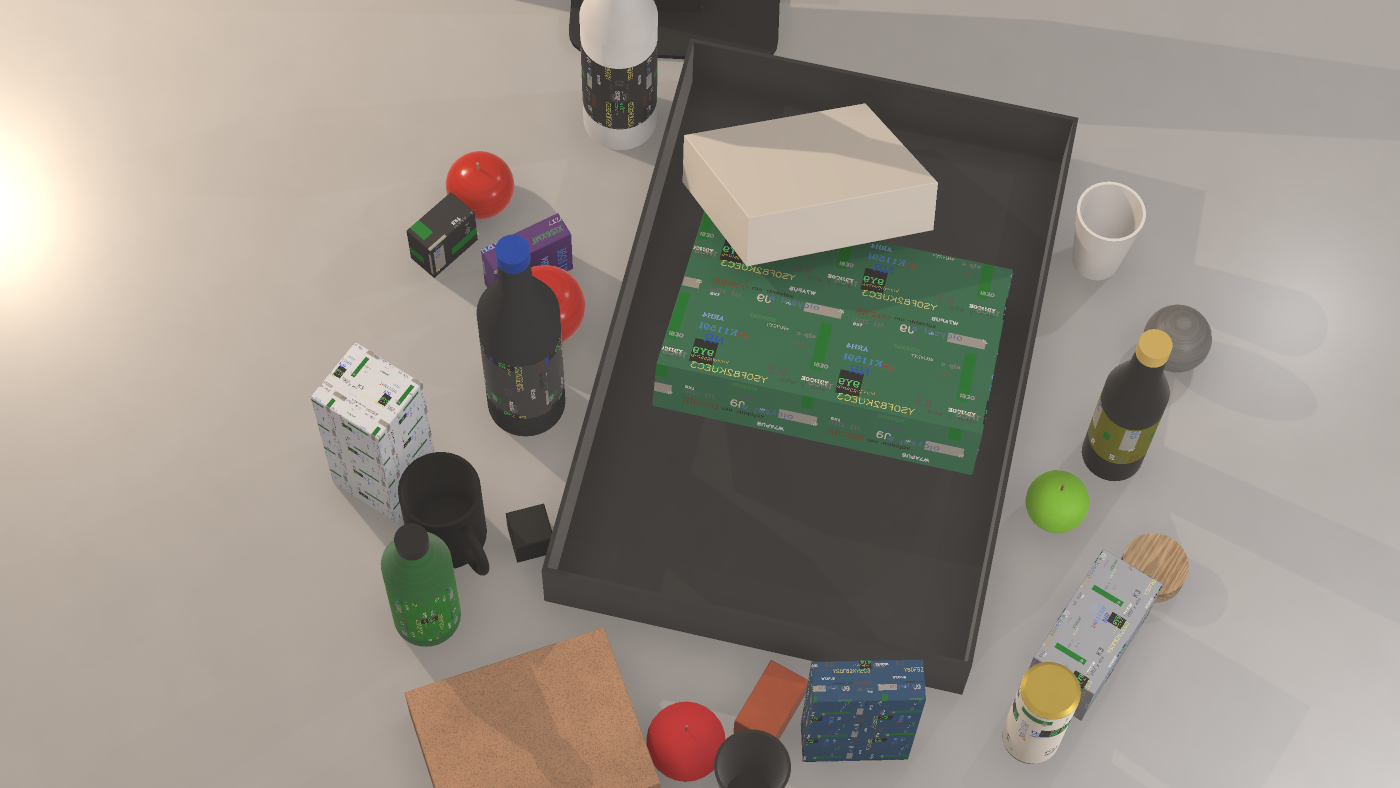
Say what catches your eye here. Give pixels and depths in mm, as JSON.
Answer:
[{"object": "box", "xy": [839, 347], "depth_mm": 2390}]

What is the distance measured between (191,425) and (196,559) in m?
0.141

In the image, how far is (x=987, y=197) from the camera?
258.2 centimetres

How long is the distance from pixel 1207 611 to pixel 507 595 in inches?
26.00

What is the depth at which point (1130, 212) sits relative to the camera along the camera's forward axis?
249.8 centimetres

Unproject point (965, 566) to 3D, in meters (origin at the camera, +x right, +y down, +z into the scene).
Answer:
(0.252, 0.164, 2.402)

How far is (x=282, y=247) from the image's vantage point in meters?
2.542

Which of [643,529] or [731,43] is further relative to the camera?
[731,43]

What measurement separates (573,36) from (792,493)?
1.848 ft

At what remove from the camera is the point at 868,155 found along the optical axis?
8.153ft

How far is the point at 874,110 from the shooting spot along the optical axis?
8.551 feet

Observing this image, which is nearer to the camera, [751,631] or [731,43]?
[751,631]

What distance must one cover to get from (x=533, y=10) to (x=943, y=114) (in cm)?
45.0

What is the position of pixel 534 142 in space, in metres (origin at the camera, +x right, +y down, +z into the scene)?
(-0.170, -0.259, 2.603)

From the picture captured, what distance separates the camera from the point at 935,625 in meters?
2.375

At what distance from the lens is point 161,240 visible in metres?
2.543

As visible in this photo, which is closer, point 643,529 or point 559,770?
point 559,770

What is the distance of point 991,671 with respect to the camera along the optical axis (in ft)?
7.739
